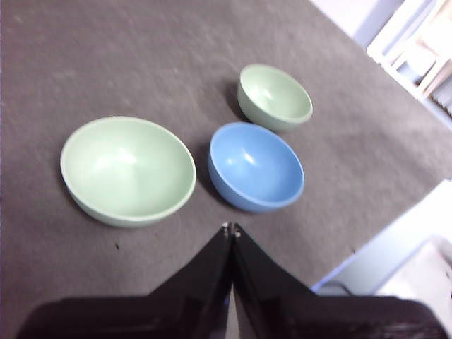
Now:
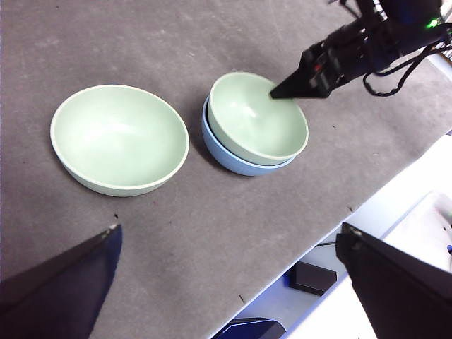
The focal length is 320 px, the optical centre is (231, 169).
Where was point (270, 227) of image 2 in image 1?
hidden
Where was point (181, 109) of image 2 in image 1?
[189, 143]
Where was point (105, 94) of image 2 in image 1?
[117, 126]
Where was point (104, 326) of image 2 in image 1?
out of view
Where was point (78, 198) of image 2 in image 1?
[81, 226]
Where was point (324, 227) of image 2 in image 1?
[326, 268]
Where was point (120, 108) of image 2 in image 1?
[130, 139]
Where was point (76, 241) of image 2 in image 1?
[75, 271]
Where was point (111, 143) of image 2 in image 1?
[118, 172]
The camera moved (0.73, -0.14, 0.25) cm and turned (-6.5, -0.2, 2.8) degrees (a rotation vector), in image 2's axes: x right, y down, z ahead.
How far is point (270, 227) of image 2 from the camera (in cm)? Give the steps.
Same point in image 1: hidden, so can't triangulate
Depth ≈ 40.7 cm
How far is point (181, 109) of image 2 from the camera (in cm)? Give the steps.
Same point in image 1: (189, 143)
Lens distortion: small
Corrected for the turn = (189, 143) rotated by (6.5, 0.2, -2.8) degrees = (187, 108)
Shift in x = 187 - 181 = 6 px, too small to triangulate
Depth ≈ 46.6 cm
